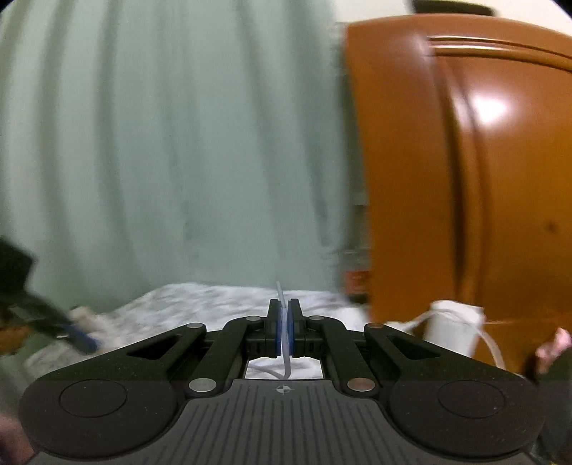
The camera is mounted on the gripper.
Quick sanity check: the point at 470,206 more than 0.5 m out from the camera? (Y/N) N
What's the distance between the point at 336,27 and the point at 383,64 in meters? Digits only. 0.184
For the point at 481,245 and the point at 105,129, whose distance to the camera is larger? point at 105,129
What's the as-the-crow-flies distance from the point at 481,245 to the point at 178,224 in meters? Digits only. 0.746
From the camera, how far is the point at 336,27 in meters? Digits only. 0.420
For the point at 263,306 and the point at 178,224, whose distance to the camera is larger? point at 178,224
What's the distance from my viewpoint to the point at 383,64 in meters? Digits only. 0.349
